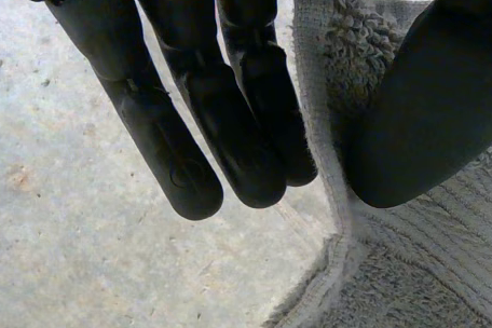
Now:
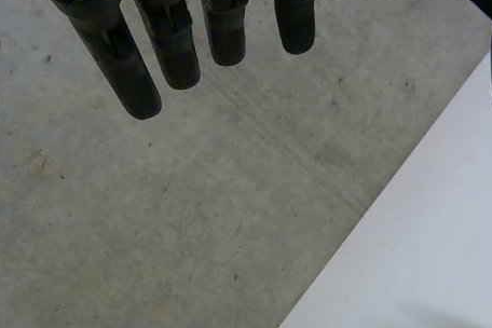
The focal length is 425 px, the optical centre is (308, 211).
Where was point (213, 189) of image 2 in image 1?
[187, 224]
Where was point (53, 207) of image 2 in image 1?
[24, 224]
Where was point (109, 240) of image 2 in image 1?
[75, 263]
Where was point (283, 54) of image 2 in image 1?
hidden
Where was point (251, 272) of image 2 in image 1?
[215, 312]
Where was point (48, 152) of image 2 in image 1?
[29, 169]
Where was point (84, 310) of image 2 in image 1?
out of view
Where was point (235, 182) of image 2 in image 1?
[211, 221]
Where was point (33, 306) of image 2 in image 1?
out of view
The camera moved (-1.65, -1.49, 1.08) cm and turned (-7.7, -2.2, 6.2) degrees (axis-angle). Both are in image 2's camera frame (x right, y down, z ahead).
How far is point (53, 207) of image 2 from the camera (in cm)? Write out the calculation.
Match in image 1: (24, 224)
Lens distortion: small
With the camera's turn undone = (24, 224) rotated by (7.7, 2.2, -6.2) degrees = (47, 196)
Parallax in y = 196 - 207 = -11 px
Pixels from centre = 196 - 211 = -15 px
Depth = (focal length × move down - pixels from centre × move ahead) / parallax = (425 × (-1.49) - (-15) × 1.08) / (-11) = (-633.25 - (-16.2)) / (-11) = -617.05 / (-11) = 56.1 cm
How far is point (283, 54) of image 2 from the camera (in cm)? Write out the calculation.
Match in image 1: hidden, so can't triangulate
Estimated depth ≈ 65.3 cm
